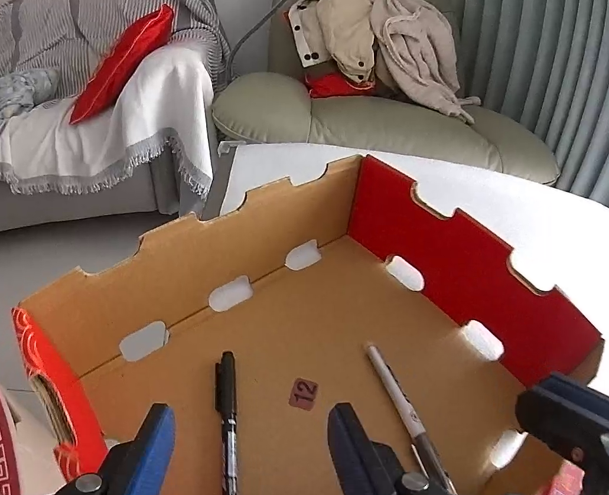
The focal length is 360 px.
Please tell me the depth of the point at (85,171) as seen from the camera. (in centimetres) approximately 81.7cm
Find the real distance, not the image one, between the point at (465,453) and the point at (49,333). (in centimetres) approximately 27.7cm
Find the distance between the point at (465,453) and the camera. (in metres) approximately 0.198m
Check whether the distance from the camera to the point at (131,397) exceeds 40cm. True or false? false
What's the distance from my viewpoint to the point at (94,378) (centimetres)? approximately 20.8cm
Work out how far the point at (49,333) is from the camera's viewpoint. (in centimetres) approximately 16.9cm
